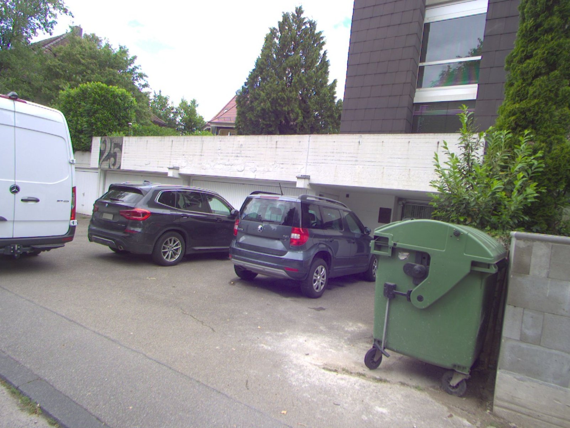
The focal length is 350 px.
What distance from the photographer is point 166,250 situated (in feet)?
23.8

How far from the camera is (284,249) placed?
18.6ft

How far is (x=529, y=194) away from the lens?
390 centimetres

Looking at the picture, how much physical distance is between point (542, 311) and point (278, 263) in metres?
3.63

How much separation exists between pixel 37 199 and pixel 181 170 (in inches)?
284

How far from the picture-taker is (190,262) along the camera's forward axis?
26.7ft

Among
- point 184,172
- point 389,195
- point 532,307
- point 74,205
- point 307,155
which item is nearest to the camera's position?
point 532,307

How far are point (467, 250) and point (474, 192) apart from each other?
6.79ft

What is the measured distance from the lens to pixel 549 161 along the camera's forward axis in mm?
4134

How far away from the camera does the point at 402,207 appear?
11117 millimetres

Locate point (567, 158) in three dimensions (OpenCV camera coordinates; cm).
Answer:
(328, -62, 405)

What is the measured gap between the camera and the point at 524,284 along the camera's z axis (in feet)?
8.77

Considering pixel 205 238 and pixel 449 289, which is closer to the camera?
pixel 449 289

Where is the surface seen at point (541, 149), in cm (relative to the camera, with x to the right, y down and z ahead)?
(311, -75, 422)

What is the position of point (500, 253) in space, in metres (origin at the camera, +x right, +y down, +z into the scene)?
(1.95, 0.34, 3.13)

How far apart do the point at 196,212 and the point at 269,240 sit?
2.70 m

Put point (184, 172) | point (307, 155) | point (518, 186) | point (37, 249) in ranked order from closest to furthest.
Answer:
1. point (518, 186)
2. point (37, 249)
3. point (307, 155)
4. point (184, 172)

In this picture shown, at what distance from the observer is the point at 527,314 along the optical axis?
2.65m

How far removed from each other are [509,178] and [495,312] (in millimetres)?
1779

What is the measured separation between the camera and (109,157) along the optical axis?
15.1 metres

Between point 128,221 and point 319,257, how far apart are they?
12.2 ft

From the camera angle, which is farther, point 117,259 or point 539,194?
point 117,259

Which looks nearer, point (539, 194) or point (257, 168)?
point (539, 194)
